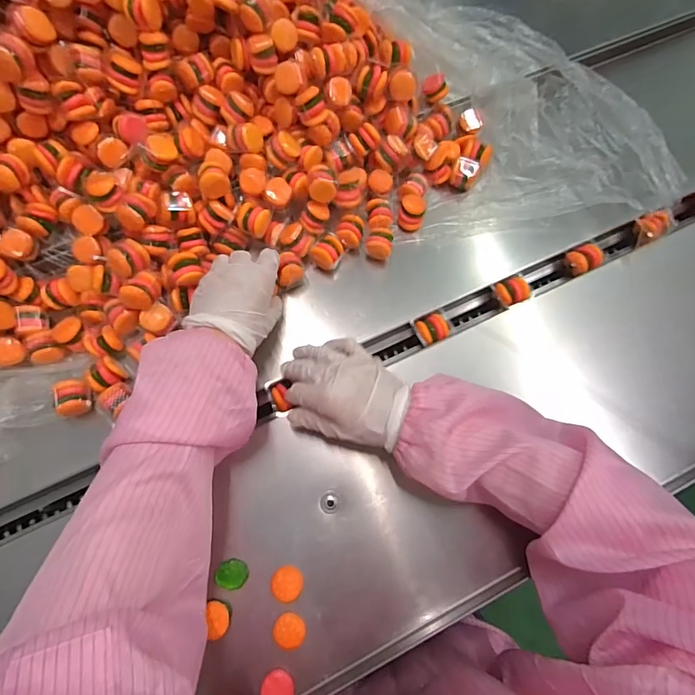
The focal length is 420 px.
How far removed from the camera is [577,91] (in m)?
0.518

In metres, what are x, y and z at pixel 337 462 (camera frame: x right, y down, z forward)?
(-0.009, 0.113, 0.408)

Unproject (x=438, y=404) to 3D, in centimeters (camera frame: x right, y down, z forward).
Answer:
(7.5, 4.7, 34.4)

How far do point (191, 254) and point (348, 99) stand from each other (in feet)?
0.799

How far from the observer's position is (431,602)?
38.0 centimetres

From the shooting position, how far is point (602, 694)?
242 millimetres

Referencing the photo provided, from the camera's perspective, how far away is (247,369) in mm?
340

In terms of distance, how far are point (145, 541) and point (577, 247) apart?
1.709 ft

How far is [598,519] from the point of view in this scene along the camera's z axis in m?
0.291

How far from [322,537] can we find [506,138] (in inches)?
19.71

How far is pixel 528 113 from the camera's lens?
1.685 ft

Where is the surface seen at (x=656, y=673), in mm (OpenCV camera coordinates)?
(170, 180, 226)

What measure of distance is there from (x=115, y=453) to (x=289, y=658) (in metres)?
0.234

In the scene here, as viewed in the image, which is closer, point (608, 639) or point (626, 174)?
point (608, 639)

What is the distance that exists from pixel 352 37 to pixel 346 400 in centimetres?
39.9

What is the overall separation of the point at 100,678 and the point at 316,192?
0.419 meters

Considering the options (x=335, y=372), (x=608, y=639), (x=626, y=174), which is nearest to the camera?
(x=608, y=639)

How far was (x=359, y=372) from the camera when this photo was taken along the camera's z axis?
37.1 centimetres

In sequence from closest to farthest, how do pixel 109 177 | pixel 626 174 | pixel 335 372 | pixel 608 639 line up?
pixel 608 639
pixel 335 372
pixel 109 177
pixel 626 174

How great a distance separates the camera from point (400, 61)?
0.473m

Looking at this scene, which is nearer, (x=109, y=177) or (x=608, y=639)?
(x=608, y=639)

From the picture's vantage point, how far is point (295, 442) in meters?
0.410

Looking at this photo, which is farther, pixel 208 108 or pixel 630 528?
pixel 208 108
